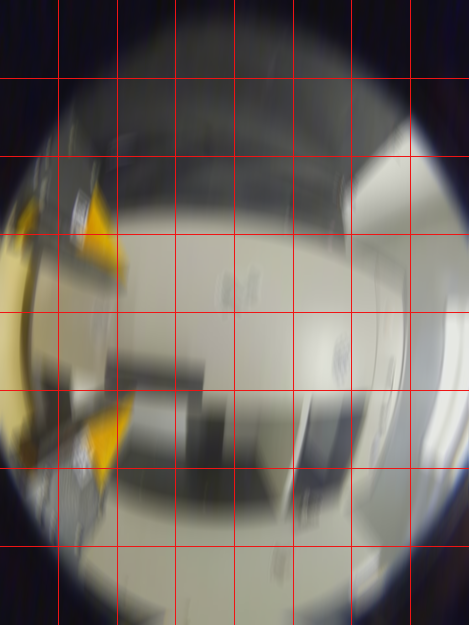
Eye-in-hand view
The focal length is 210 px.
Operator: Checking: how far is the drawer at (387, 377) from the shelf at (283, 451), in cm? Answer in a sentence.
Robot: The distance from the drawer at (387, 377) to the shelf at (283, 451) is 32.1 cm.
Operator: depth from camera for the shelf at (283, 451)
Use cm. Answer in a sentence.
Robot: Seen from the camera, the shelf at (283, 451) lies at a depth of 34.3 cm.
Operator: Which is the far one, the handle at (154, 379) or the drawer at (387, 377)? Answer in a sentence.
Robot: Of the two, the handle at (154, 379) and the drawer at (387, 377), the farther is the drawer.
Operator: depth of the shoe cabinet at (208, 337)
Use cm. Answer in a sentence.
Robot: The distance between the camera and the shoe cabinet at (208, 337) comes out to 28.2 cm.
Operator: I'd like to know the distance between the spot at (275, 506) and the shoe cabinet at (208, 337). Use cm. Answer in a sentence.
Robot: The real-world distance between the spot at (275, 506) and the shoe cabinet at (208, 337) is approximately 40.3 cm.
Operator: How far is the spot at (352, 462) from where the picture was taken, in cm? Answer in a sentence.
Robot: The range from the camera to the spot at (352, 462) is 30.0 cm.
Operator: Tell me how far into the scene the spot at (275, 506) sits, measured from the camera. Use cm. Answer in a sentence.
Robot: Relative to the camera, the spot at (275, 506) sits at a depth of 29.0 cm.
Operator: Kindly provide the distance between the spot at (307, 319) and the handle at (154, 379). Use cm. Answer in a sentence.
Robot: Measured in 3D, the distance from the spot at (307, 319) to the handle at (154, 379) is 26.6 cm.
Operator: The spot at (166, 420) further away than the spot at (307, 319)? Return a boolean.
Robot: true
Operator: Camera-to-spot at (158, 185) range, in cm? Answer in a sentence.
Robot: From the look of it, the spot at (158, 185) is 82.0 cm from the camera.
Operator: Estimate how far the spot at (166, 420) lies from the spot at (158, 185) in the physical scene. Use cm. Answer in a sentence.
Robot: The straight-line distance between the spot at (158, 185) and the spot at (166, 420) is 101.5 cm.
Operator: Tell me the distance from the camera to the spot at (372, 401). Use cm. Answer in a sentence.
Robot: Looking through the camera, the spot at (372, 401) is about 32.1 cm away.
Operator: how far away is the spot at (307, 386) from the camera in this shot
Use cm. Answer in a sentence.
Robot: The spot at (307, 386) appears at a camera distance of 29.9 cm.
